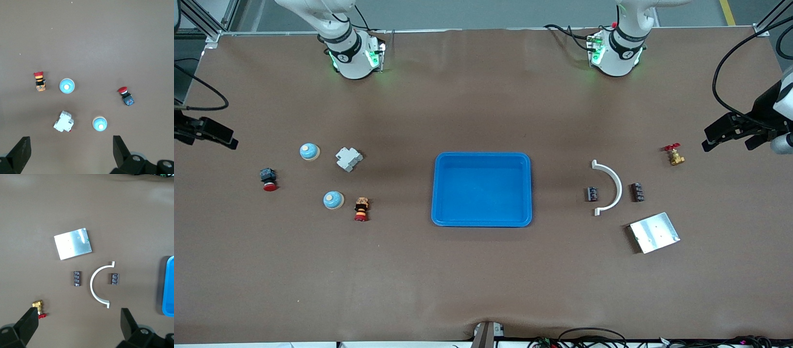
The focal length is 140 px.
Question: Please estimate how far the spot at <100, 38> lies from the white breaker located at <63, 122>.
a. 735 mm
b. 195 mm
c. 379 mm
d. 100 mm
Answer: c

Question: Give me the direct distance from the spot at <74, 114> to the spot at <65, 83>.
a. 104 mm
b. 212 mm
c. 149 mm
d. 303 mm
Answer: c

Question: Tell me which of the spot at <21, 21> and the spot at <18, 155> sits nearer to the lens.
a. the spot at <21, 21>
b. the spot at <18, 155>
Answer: b

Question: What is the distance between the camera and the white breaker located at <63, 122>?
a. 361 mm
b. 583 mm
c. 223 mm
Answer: b

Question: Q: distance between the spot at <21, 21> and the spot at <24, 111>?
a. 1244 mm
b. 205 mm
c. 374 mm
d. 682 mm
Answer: c

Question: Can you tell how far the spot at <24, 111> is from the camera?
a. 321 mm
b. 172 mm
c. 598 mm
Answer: c

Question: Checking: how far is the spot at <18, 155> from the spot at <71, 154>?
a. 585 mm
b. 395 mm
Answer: a

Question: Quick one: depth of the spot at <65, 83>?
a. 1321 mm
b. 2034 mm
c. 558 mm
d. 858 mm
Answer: c

